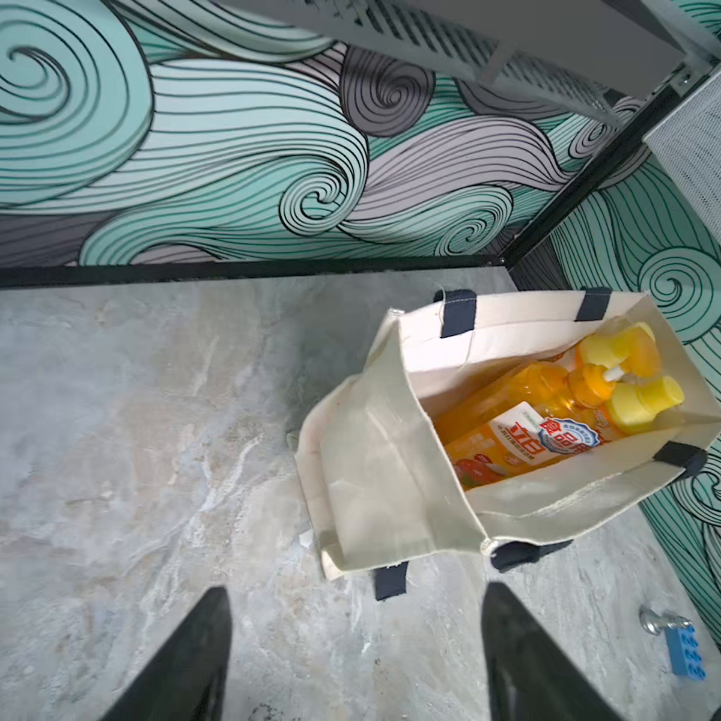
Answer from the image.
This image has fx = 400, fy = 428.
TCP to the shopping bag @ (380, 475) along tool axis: 7 inches.
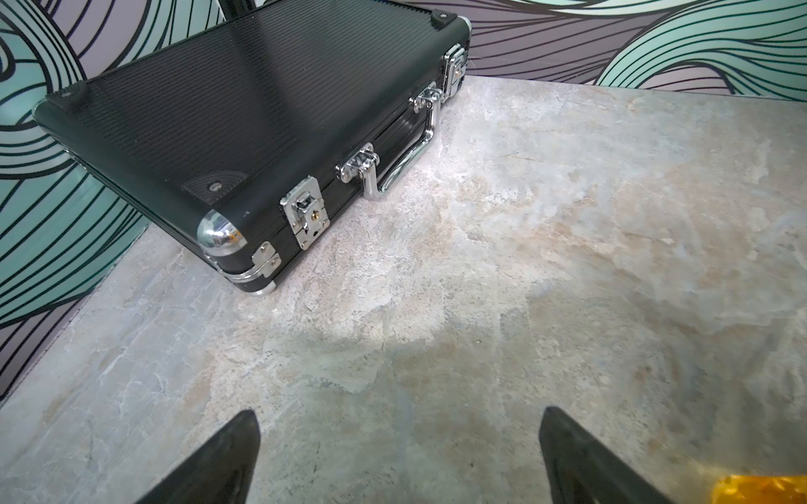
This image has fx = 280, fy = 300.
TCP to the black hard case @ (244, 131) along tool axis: 5 inches.
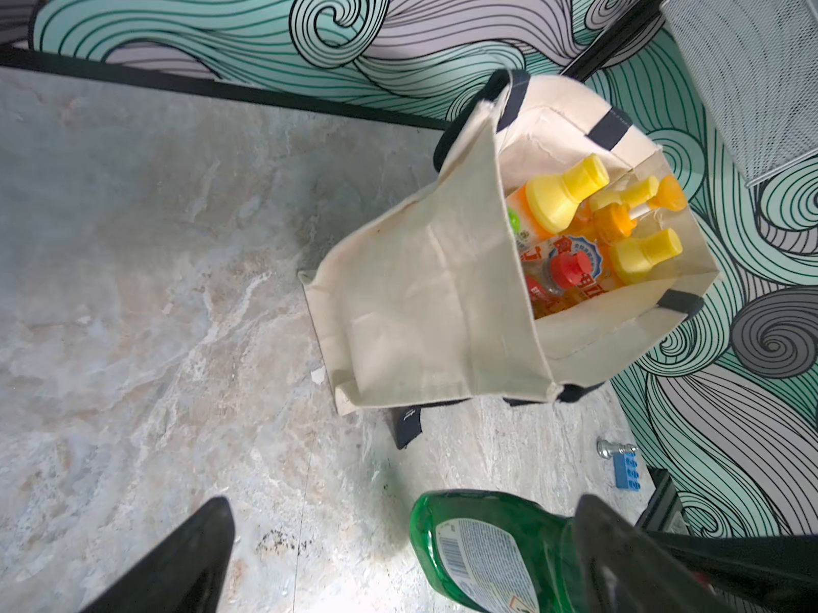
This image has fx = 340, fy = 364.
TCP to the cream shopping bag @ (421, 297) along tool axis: 6 inches.
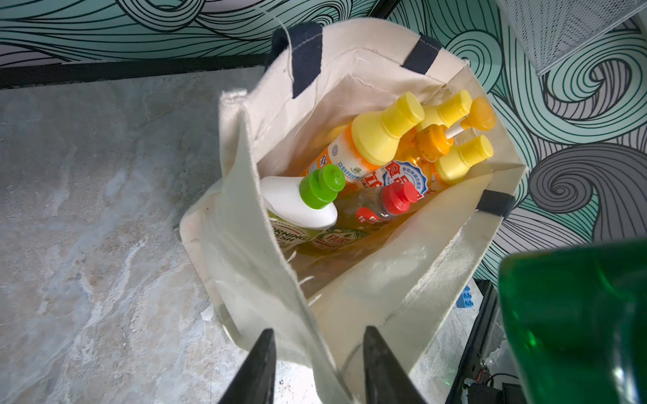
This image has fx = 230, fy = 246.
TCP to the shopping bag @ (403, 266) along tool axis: 3 inches.
